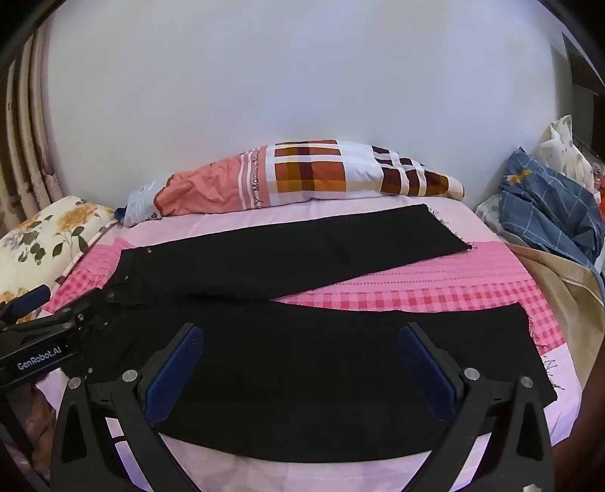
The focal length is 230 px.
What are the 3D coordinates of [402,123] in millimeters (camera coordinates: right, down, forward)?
(310, -405, 576)

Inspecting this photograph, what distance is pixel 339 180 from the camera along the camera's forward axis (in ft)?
1.81

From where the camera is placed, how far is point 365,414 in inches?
7.58

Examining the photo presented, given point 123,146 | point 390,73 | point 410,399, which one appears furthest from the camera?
point 123,146

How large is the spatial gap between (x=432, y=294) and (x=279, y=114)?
0.60 m

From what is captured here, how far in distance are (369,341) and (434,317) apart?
10.7cm

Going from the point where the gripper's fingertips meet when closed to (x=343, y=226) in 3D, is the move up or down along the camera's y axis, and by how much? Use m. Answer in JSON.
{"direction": "up", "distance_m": 0.099}

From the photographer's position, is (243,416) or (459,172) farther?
(459,172)

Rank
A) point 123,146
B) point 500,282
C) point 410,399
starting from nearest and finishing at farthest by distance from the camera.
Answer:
1. point 410,399
2. point 500,282
3. point 123,146

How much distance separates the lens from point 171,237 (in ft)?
1.72

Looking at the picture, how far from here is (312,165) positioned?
1.785ft

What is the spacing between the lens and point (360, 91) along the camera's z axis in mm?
529

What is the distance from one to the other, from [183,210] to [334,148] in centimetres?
46.1

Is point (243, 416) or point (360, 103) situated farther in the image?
point (360, 103)

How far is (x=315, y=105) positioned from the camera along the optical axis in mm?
564

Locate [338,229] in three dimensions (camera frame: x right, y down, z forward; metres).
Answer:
(0.077, -0.054, 0.468)

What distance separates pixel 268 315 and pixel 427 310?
0.23m

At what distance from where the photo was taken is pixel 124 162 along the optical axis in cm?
64.2

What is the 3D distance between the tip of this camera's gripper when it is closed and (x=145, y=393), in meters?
0.09

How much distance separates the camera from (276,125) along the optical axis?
60.3 centimetres

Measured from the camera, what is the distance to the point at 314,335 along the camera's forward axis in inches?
11.05

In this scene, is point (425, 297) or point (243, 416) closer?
point (243, 416)

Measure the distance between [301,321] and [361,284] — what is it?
117 mm

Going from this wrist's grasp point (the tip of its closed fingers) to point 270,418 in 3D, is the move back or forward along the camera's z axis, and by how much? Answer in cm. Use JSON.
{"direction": "forward", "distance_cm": 7.0}

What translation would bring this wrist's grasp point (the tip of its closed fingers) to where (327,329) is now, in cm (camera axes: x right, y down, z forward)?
(3.3, 5.6, 15.7)

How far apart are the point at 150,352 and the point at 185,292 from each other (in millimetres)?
118

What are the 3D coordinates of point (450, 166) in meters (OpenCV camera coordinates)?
(0.516, -0.310, 0.640)
